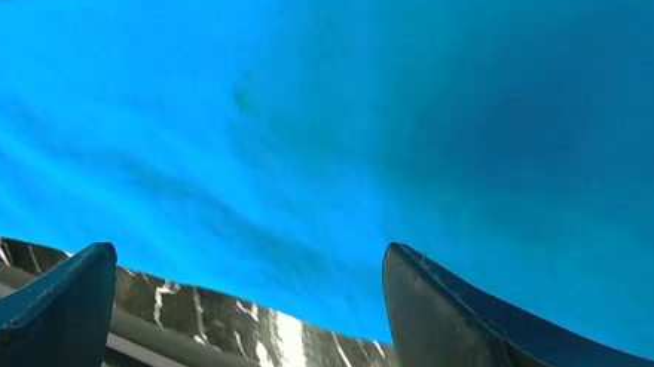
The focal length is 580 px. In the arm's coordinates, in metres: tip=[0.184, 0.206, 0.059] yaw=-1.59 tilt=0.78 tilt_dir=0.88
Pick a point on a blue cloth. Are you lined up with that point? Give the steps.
Blue cloth: at (250, 54)
Going straight down, the gripper lands at: (336, 198)
Offset right in the picture: about -0.031 m
Offset up in the picture: about 0.041 m
Picture right, in the arm's axes = (cos(yaw), sin(yaw)) = (cos(-1.59), sin(-1.59)) = (-0.019, -1.000)
Picture up, in the arm's axes = (-sin(yaw), cos(yaw)) = (1.000, -0.019)
Move = offset right * picture right + offset up * picture up = -0.031 * (-0.019, -1.000) + 0.041 * (1.000, -0.019) = (0.042, 0.030) m
Target = tip + move = (0.184, 0.206) + (0.042, 0.030) = (0.226, 0.236) m
Length of the move = sqrt(0.042^2 + 0.030^2) = 0.052 m
Lined up (within 0.02 m)? 0.052 >= 0.02, so no
